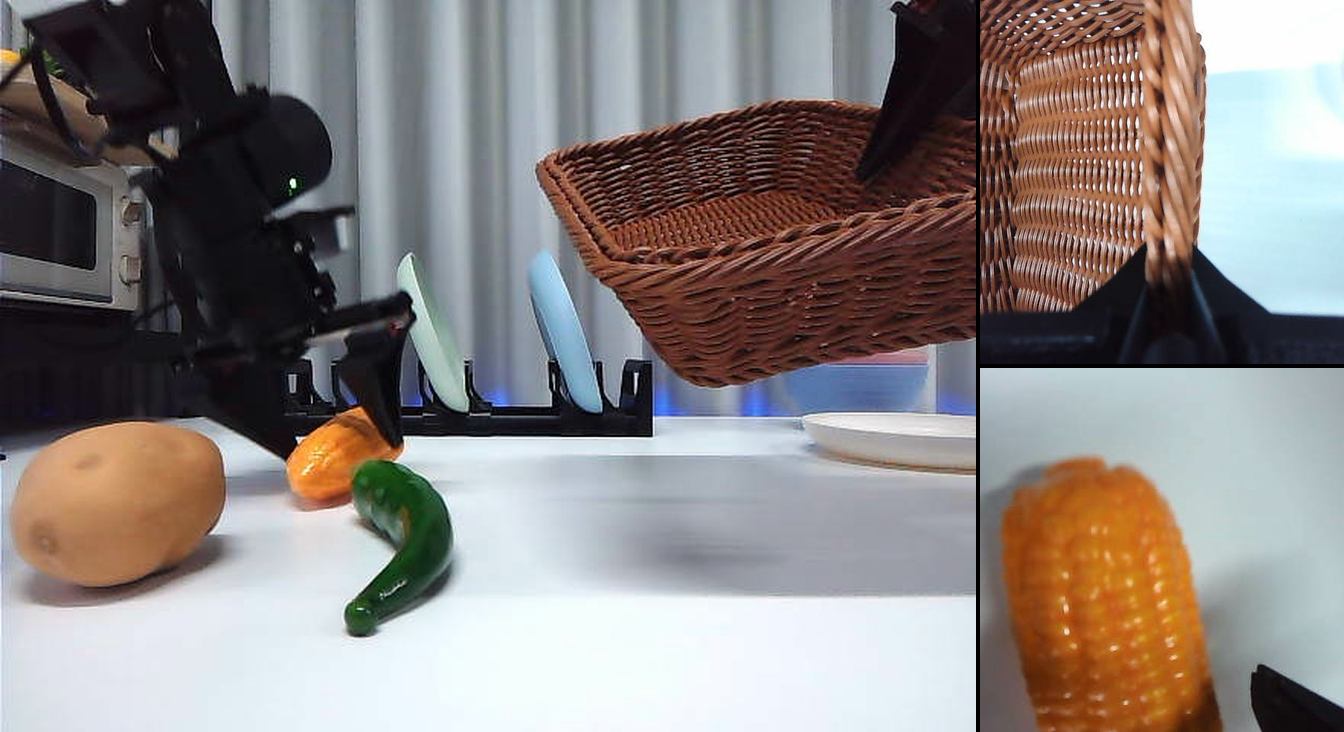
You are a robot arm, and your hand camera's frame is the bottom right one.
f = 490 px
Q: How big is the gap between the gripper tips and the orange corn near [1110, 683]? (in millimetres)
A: 16 millimetres.
